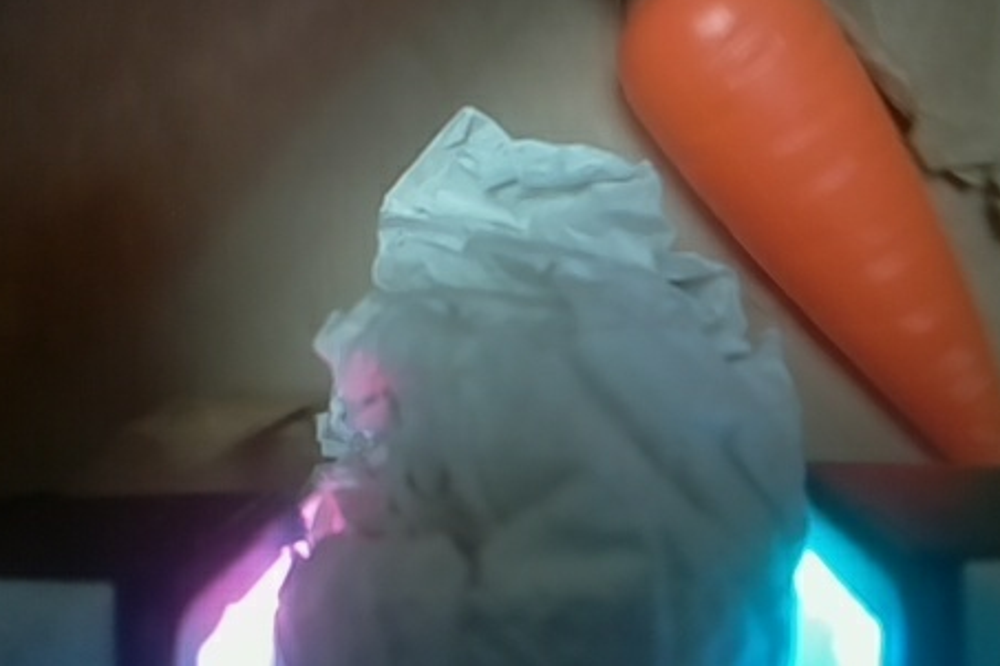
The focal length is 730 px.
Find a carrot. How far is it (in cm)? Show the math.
Position in the image: (747, 84)
Endpoints: (689, 182), (855, 57)
Apparent size = √((855 - 689)² + (182 - 57)²) = 208 px
Physical size ≈ 2.7 cm
Depth = focal length × physical size / apparent size = 730 × 2.7 / 208 = 9.5 cm
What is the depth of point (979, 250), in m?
0.119
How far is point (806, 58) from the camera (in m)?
0.093
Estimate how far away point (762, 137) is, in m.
0.094
